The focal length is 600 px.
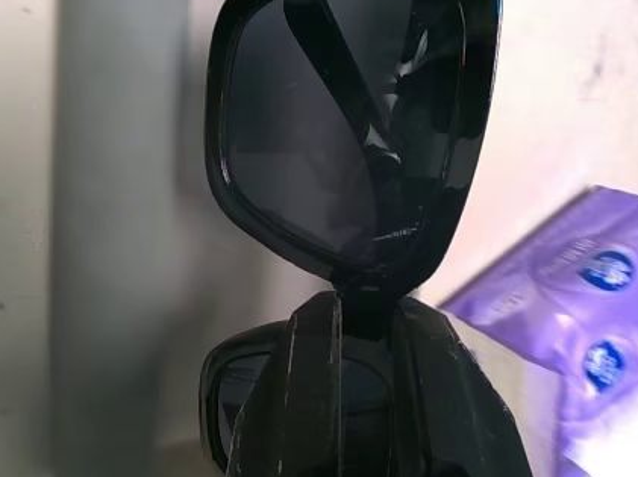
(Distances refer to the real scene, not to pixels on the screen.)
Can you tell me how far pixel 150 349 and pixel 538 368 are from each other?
152 millimetres

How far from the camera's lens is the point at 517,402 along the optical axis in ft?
0.815

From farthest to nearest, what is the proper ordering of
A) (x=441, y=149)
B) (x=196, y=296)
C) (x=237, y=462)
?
(x=196, y=296)
(x=441, y=149)
(x=237, y=462)

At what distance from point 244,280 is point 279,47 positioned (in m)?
0.093

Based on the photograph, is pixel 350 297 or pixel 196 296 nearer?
pixel 350 297

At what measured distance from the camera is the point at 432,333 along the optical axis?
10.7cm

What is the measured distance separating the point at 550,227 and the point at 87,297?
0.221 m

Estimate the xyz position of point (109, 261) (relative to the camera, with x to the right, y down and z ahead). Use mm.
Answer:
(-49, 5, 138)

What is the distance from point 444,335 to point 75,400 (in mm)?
99

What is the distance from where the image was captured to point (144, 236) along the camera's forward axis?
137 millimetres

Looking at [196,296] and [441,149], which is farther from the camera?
[196,296]

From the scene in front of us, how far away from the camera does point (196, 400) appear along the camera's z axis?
0.623 feet

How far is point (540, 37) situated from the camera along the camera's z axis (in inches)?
9.83

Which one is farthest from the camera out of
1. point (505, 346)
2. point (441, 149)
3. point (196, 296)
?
point (505, 346)

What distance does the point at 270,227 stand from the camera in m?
0.121

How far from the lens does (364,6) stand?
10.6 cm

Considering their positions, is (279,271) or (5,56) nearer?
(5,56)

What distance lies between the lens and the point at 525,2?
0.237 metres

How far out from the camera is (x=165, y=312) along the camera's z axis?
5.77 inches

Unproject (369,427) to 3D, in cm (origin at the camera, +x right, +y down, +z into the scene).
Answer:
(1.0, 3.6, 11.3)

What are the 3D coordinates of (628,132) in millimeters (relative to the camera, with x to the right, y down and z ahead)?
(164, -56, 322)

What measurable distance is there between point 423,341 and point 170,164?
0.070m

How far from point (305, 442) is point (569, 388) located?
17.6cm
